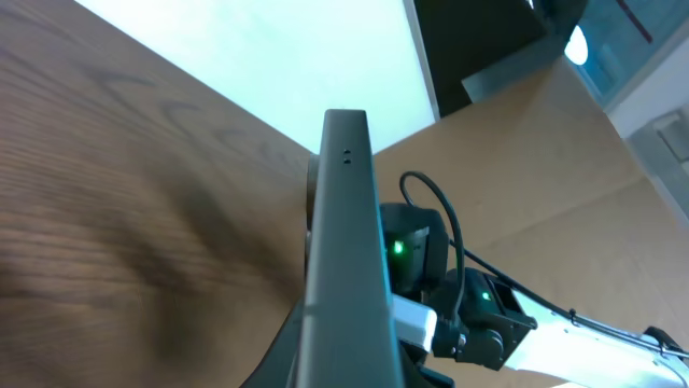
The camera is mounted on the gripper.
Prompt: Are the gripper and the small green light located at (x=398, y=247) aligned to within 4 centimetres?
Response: No.

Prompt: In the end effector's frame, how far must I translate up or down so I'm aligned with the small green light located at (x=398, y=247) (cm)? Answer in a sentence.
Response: Move 8.0 centimetres down.

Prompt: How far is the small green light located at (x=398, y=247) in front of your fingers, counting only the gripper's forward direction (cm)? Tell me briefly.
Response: 14.9 centimetres from the fingertips.

